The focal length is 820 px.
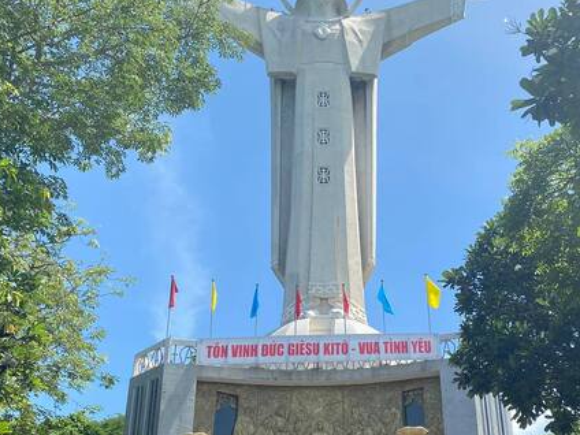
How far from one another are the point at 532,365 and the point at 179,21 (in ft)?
28.5

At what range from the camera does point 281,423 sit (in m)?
22.5

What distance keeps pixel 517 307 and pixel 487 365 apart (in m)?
1.32

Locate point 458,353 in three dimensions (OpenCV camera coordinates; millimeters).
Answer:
(3487, 2810, 16676)

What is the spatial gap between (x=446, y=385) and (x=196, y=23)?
13.2 meters

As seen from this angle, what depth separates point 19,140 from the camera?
9.78 meters

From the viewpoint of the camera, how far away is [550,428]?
15334 mm

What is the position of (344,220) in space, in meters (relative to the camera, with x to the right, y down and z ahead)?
(1.94, 0.13, 29.21)

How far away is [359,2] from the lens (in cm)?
3367

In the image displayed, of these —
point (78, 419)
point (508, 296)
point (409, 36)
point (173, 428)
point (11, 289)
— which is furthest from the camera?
point (409, 36)

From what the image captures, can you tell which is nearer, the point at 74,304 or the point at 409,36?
the point at 74,304

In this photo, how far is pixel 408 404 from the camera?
2222cm

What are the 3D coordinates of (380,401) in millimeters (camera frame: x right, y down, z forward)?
(2510, 5062, 22385)

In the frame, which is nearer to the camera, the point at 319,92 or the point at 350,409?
the point at 350,409

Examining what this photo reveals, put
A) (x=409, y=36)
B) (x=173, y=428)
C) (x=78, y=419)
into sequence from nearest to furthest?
(x=173, y=428), (x=78, y=419), (x=409, y=36)

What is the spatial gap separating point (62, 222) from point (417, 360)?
13.7 metres

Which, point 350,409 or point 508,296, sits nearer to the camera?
point 508,296

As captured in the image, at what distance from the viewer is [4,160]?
8661mm

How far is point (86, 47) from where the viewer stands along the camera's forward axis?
34.5 ft

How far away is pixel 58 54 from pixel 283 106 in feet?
72.2

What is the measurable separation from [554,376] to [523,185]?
357 centimetres

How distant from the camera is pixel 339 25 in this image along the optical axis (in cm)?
3197

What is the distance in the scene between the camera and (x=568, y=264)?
42.3 feet
